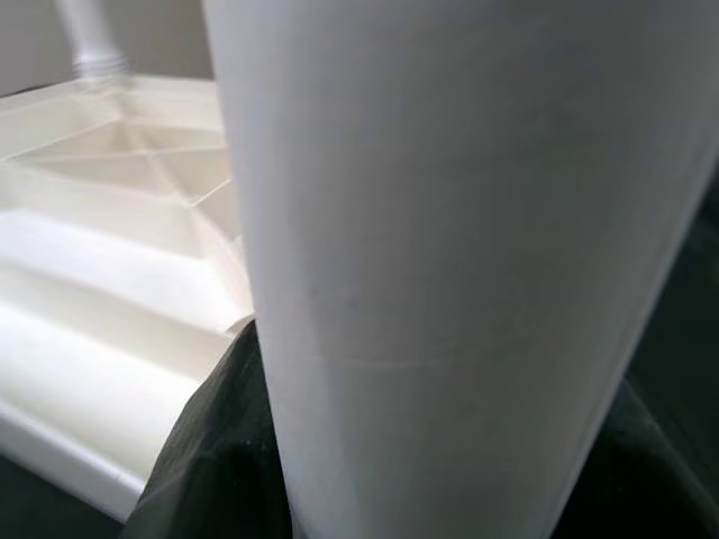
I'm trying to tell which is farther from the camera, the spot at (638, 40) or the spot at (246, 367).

the spot at (246, 367)

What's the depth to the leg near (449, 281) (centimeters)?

5.3 cm

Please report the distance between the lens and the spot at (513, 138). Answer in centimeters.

4.5 cm

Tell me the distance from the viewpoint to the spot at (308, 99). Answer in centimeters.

4.9 cm

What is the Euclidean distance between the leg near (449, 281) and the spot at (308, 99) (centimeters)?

2.6 cm

